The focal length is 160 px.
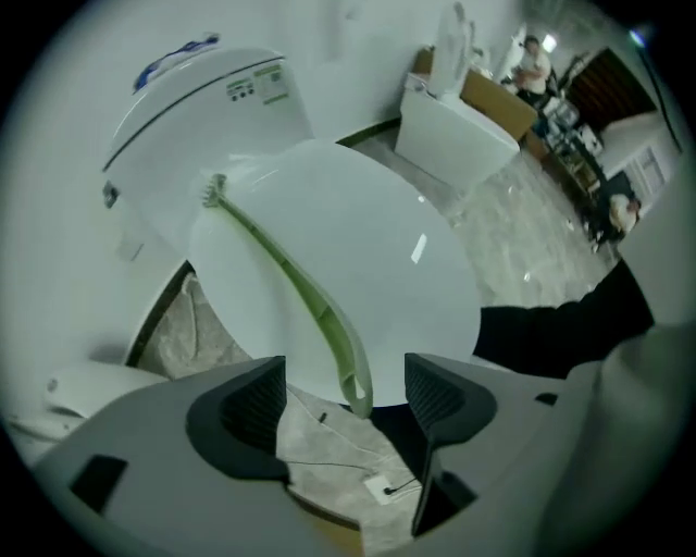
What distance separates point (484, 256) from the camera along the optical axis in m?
0.768

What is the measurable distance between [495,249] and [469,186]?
1.318ft

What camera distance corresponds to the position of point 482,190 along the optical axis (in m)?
0.857

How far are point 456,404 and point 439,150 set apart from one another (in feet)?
3.470

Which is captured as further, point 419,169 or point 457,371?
point 419,169

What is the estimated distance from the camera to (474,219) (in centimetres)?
80.0

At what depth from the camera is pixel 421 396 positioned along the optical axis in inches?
2.55

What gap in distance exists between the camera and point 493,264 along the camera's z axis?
76.0 centimetres

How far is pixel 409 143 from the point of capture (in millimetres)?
745

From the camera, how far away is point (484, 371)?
0.047m

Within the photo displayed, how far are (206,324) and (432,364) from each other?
839 mm

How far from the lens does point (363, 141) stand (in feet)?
2.963

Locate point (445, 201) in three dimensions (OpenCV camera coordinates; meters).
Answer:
(0.565, -0.436, 0.814)

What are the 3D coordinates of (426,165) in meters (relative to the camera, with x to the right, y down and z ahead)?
(0.468, -0.655, 0.800)

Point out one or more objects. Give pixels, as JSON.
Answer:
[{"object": "toilet lid", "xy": [381, 217]}]

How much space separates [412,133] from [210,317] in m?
1.344

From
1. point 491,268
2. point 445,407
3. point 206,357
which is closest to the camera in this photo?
point 445,407

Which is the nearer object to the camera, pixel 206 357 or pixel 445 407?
pixel 445 407
